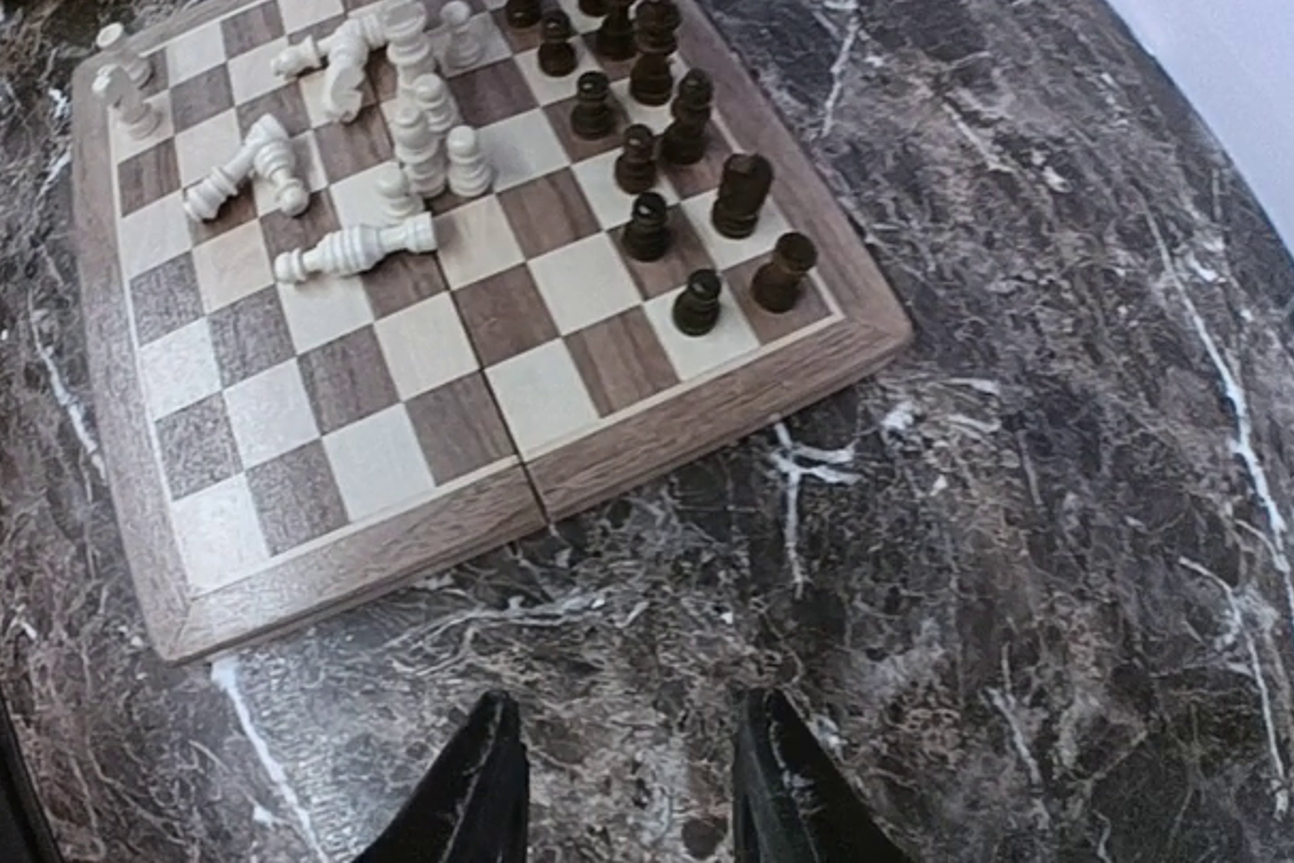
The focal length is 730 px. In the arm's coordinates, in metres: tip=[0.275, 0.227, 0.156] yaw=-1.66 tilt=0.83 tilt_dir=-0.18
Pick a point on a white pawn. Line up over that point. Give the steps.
White pawn: at (468, 169)
Where the gripper would land: (587, 669)
Error right in the image ≈ -0.046 m
Error up in the image ≈ 0.165 m
Image right, in the arm's axes = (cos(yaw), sin(yaw)) = (cos(-1.66), sin(-1.66)) = (-0.089, -0.996)
Image up, in the arm's axes = (-sin(yaw), cos(yaw)) = (0.996, -0.089)
Move = error right × image right + error up × image up = -0.046 × (-0.089, -0.996) + 0.165 × (0.996, -0.089) = (0.168, 0.031) m
New position = tip + move = (0.275, 0.227) + (0.168, 0.031) = (0.443, 0.258) m
Length of the move = √(0.168² + 0.031²) = 0.171 m
Lined up to begin with (within 0.02 m)? 0.171 ≥ 0.02, so no
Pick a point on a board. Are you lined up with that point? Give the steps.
Board: at (321, 441)
Where the gripper would land: (587, 669)
Error right in the image ≈ -0.089 m
Error up in the image ≈ 0.069 m
Image right, in the arm's axes = (cos(yaw), sin(yaw)) = (cos(-1.66), sin(-1.66)) = (-0.089, -0.996)
Image up, in the arm's axes = (-sin(yaw), cos(yaw)) = (0.996, -0.089)
Move = error right × image right + error up × image up = -0.089 × (-0.089, -0.996) + 0.069 × (0.996, -0.089) = (0.077, 0.083) m
New position = tip + move = (0.275, 0.227) + (0.077, 0.083) = (0.352, 0.310) m
Length of the move = √(0.077² + 0.083²) = 0.113 m
Lined up (within 0.02 m)? 0.113 ≥ 0.02, so no
